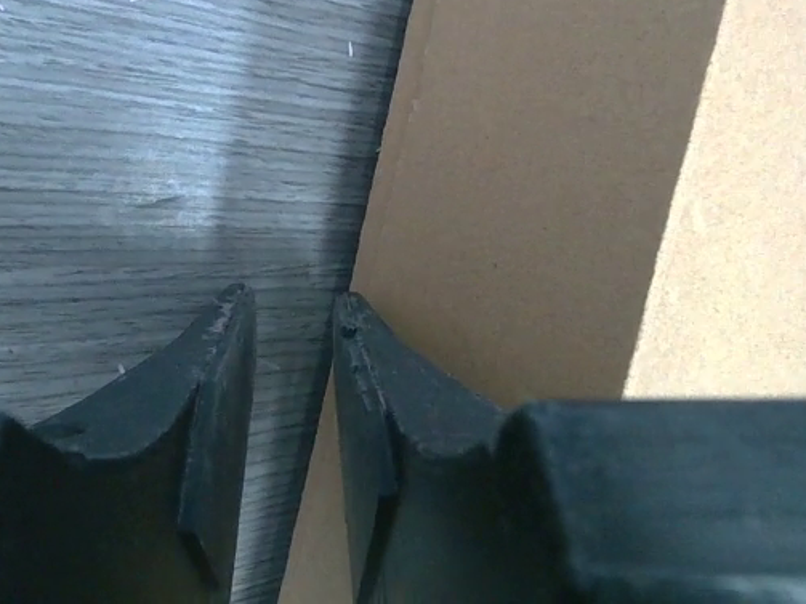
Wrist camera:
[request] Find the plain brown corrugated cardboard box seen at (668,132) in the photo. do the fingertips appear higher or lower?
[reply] Lower
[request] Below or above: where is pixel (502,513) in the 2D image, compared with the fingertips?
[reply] Below
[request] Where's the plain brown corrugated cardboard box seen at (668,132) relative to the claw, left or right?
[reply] Right
